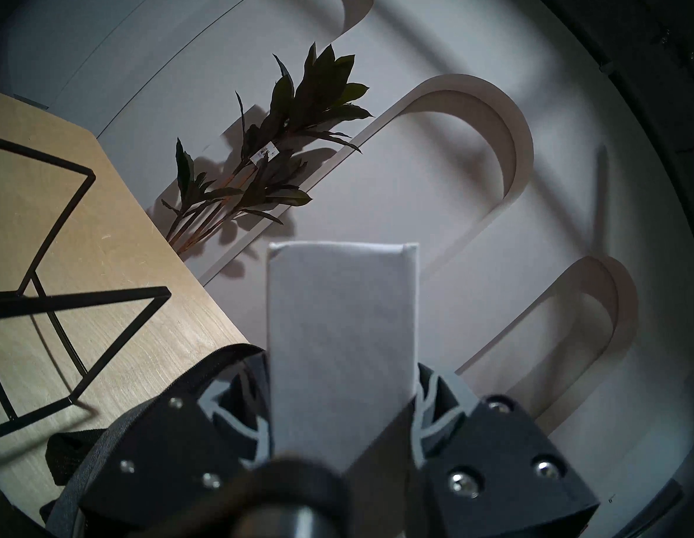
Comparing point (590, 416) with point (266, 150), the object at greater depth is point (590, 416).
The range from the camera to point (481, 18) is 1.37 m.
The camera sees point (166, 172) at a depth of 1.61 m.
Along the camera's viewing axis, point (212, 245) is 1.48 m out.
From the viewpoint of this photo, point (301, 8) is 1.54 m away.
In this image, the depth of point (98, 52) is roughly 1.39 m.
